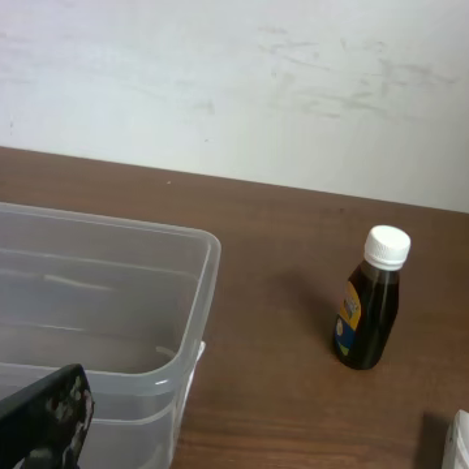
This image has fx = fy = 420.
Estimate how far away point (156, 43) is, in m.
0.541
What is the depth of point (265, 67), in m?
0.561
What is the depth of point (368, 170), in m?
0.638
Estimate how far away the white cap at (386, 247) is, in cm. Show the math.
True size ≈ 3.1 cm
Edges: (380, 267), (394, 226)
Size in pixels = √((394 - 380)² + (267 - 226)²) = 43 px
Depth = focal length × true size / size in pixels = 420 × 3.1 / 43 = 30.3 cm
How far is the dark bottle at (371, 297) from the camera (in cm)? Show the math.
True size ≈ 3.8 cm
Edges: (346, 289), (396, 305)
Size in pixels = √((396 - 346)² + (305 - 289)²) = 52 px
Depth = focal length × true size / size in pixels = 420 × 3.8 / 52 = 30.7 cm
